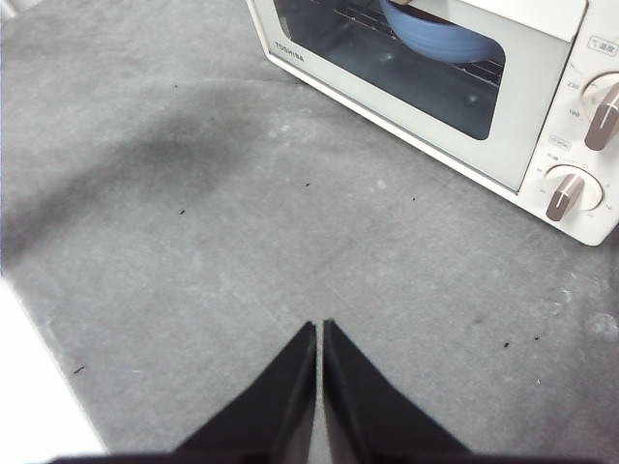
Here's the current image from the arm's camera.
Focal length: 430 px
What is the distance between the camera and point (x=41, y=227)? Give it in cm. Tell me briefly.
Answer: The z-distance from the camera to point (x=41, y=227) is 43.2 centimetres.
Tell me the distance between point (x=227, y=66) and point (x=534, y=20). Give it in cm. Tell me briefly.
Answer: The actual distance between point (x=227, y=66) and point (x=534, y=20) is close to 37.7 centimetres.
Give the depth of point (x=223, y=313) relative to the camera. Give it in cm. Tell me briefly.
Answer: Point (x=223, y=313) sits 35.7 centimetres from the camera.
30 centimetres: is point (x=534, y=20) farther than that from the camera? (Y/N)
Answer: N
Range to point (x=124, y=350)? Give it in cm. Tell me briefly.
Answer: In this image, the depth of point (x=124, y=350) is roughly 35.4 centimetres.
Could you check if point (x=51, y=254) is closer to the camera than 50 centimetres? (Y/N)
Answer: Y
